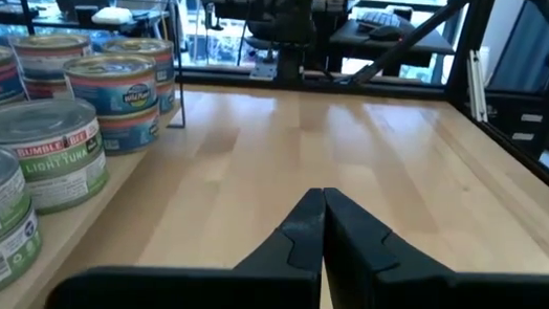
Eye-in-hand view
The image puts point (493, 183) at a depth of 420 millimeters.
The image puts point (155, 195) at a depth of 365 millimeters.
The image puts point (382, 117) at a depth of 591 millimeters.
